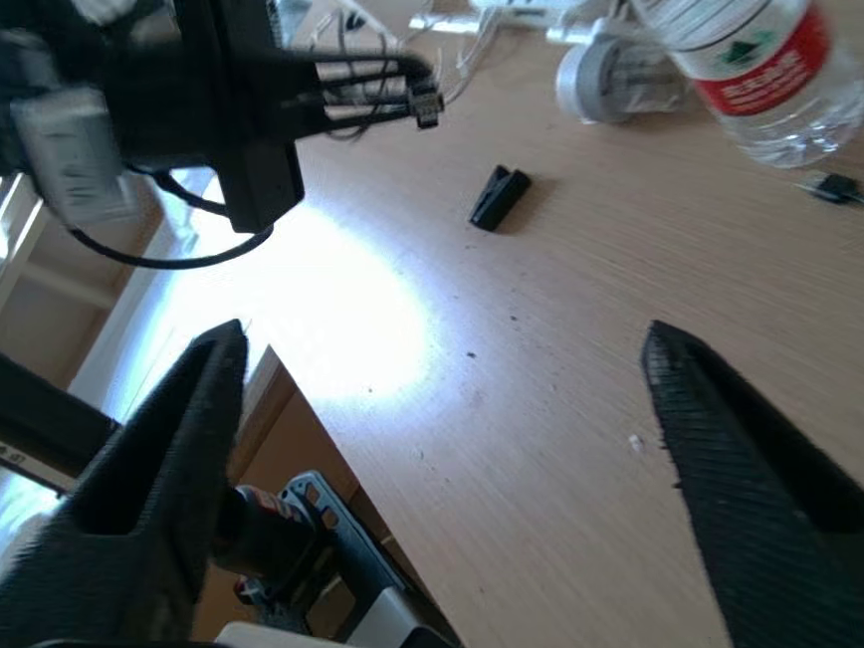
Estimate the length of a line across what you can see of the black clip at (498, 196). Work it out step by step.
True size ≈ 5.6 cm
Endpoints: (479, 227), (517, 169)
Size in pixels = √((517 − 479)² + (227 − 169)²) = 69 px
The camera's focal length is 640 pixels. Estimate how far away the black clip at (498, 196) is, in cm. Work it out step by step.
Distance = focal length × true size ÷ size in pixels = 640 × 5.6 ÷ 69 = 51.9 cm
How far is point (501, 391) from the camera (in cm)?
47.6
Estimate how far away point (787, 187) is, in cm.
37.0
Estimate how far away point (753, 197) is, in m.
0.38
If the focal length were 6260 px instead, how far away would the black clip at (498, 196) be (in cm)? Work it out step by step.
Distance = focal length × true size ÷ size in pixels = 6260 × 5.6 ÷ 69 = 508.1 cm
